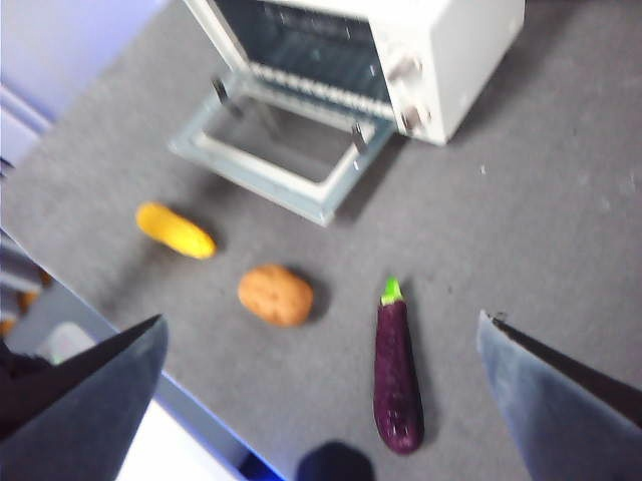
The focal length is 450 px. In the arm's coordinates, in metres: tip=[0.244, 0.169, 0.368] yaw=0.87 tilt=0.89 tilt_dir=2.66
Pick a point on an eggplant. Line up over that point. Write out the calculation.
Eggplant: at (396, 372)
Where the gripper would land: (415, 433)
Offset right in the picture ~ -0.013 m
Offset up in the picture ~ 0.054 m
Picture right, in the arm's axes = (cos(yaw), sin(yaw)) = (cos(0.87), sin(0.87)) = (0.645, 0.764)
Picture up, in the arm's axes = (-sin(yaw), cos(yaw)) = (-0.764, 0.645)
Move = offset right * picture right + offset up * picture up = -0.013 * (0.645, 0.764) + 0.054 * (-0.764, 0.645) = (-0.050, 0.025) m
Goal = tip + move = (0.244, 0.169) + (-0.050, 0.025) = (0.194, 0.194) m
Length of the move = sqrt((-0.050)**2 + 0.025**2) = 0.056 m
Lined up to begin with (within 0.02 m)? 0.056 >= 0.02, so no
